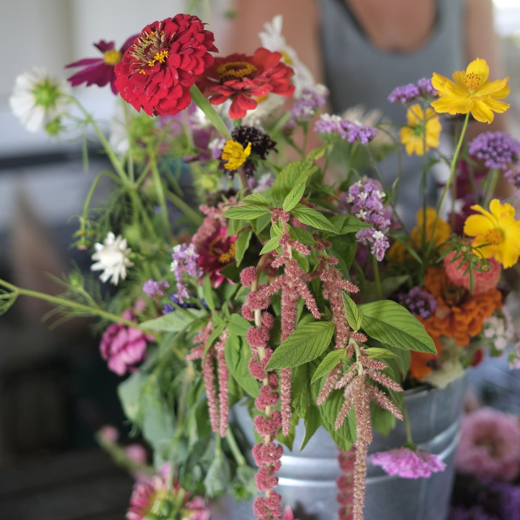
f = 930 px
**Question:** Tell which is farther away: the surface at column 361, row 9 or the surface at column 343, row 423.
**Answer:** the surface at column 361, row 9

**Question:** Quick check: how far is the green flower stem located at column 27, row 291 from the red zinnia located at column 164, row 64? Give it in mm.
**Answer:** 256 mm

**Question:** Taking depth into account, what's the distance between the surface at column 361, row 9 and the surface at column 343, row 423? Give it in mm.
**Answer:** 979 mm

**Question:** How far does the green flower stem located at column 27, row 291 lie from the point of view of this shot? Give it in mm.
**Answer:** 883 mm

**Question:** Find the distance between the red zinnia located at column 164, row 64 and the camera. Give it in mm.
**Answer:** 798 mm

